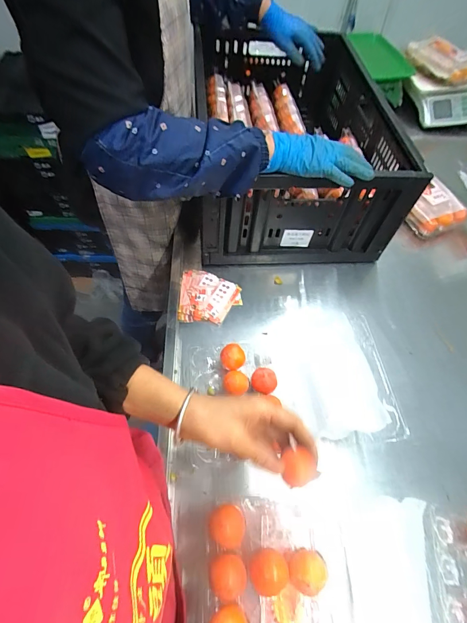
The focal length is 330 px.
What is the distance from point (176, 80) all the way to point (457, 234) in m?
0.758

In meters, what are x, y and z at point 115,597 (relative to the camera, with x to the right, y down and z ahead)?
(-0.069, 0.166, 0.191)

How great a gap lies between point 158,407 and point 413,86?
1.259 meters

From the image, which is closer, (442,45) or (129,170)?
(129,170)

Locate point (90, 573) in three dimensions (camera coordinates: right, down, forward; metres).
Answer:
(-0.077, 0.142, 0.178)

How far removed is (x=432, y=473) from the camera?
0.520 metres

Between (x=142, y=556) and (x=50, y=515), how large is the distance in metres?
0.109

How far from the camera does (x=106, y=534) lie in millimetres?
199

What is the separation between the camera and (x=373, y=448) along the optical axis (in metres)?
0.533

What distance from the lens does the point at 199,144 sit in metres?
0.432

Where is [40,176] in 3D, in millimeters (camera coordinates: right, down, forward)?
(-687, -479, 1170)

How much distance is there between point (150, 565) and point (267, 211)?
550mm

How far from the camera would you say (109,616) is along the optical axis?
0.184 m

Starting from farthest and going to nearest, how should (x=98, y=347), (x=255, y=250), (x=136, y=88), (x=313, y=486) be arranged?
(x=255, y=250) > (x=313, y=486) > (x=136, y=88) > (x=98, y=347)

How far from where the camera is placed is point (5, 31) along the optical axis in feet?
3.401

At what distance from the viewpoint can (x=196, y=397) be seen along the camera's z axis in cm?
35.8

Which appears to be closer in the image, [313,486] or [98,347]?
[98,347]

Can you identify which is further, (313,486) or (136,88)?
(313,486)

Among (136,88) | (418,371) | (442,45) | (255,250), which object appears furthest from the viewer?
(442,45)

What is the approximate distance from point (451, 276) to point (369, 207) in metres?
0.390

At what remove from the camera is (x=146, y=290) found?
89.2 cm

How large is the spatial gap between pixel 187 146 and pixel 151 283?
48.8 cm

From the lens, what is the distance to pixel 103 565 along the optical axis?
0.610 feet
